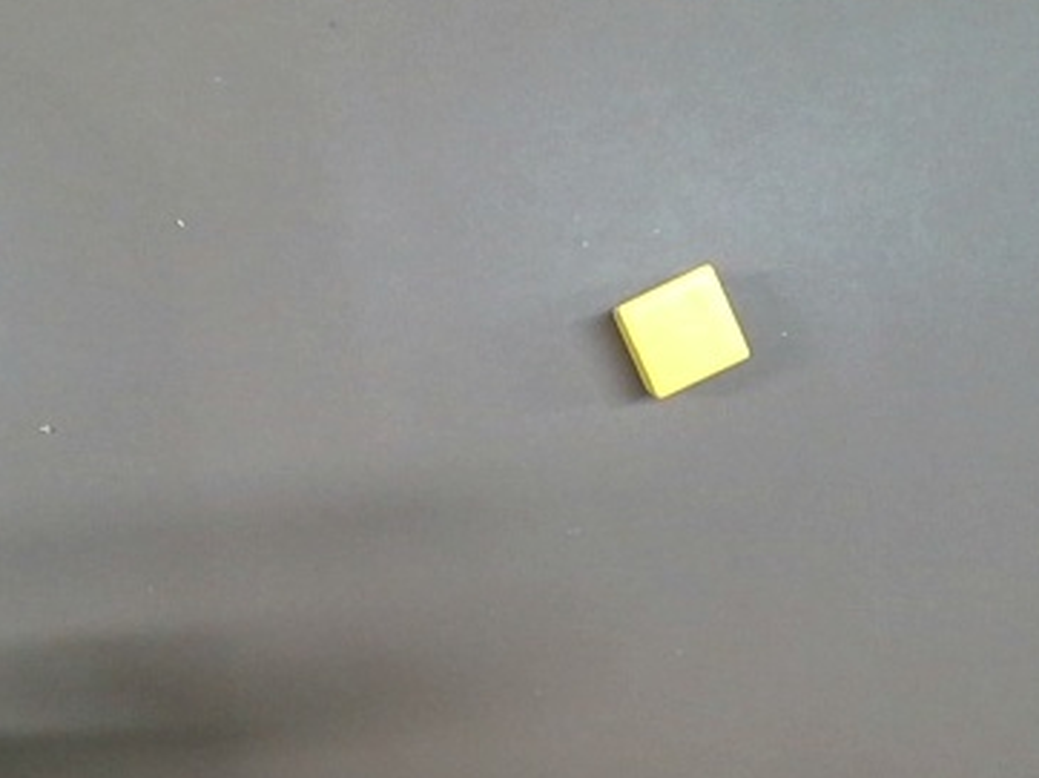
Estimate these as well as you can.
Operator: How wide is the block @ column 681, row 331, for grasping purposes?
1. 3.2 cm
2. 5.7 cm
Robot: 2.
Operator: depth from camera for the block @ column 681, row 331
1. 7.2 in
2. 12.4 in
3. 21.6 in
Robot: 3.
